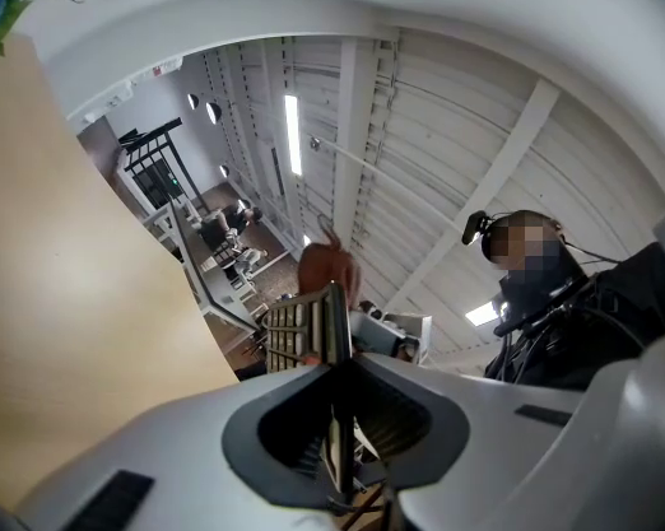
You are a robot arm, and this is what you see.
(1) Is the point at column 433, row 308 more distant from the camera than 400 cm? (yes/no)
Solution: No.
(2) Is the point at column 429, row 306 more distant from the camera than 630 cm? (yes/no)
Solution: No.
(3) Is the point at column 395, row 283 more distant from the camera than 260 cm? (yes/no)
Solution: Yes.
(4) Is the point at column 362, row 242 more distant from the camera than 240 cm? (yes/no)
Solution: Yes.
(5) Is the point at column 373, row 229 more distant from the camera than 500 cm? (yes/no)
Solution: No.
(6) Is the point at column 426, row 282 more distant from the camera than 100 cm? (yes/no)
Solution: Yes.
